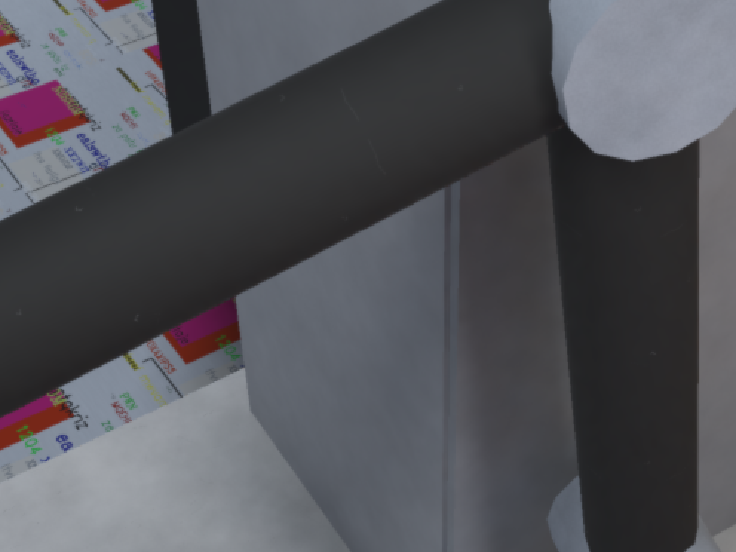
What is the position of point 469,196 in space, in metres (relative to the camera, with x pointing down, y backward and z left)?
(-0.035, -0.632, -0.045)

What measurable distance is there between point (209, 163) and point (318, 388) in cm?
44.4

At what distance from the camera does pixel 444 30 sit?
486 millimetres

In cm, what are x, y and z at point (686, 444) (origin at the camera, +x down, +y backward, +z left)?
(8.0, -66.7, -15.1)

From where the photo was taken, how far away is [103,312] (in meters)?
0.472

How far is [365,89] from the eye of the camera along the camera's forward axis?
1.575 ft

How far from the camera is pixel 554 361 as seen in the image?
745 mm

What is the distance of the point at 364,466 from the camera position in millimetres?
882

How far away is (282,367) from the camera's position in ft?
3.145

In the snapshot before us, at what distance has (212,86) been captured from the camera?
86.8 centimetres

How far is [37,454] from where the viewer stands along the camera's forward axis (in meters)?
2.258

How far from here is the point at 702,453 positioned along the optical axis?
894 mm

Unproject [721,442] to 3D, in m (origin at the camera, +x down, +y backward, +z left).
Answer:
(0.107, -0.900, -0.226)
